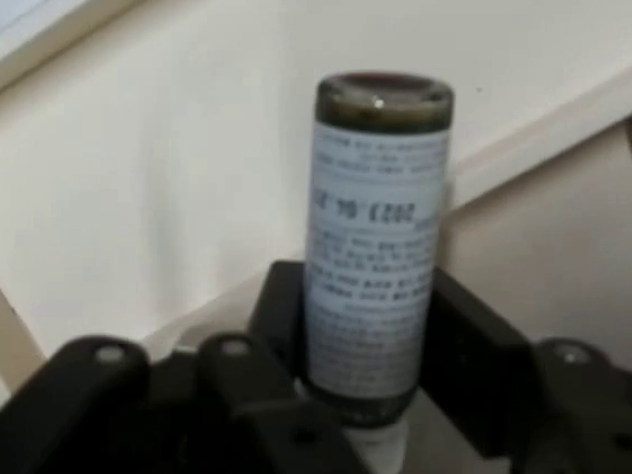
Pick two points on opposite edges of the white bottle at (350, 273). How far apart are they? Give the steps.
Physical size ≈ 2.3 cm
Edge pixels: (305, 270), (432, 281)
Size in pixels = √((432 - 305)² + (281 - 270)²) = 127 px
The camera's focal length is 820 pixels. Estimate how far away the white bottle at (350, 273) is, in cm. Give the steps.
Depth = focal length · physical size / size in pixels = 820 · 2.3 / 127 = 14.9 cm
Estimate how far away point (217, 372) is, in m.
0.118
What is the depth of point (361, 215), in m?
0.140
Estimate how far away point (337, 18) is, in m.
0.212
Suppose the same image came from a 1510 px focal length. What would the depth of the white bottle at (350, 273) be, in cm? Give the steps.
Depth = focal length · physical size / size in pixels = 1510 · 2.3 / 127 = 27.3 cm
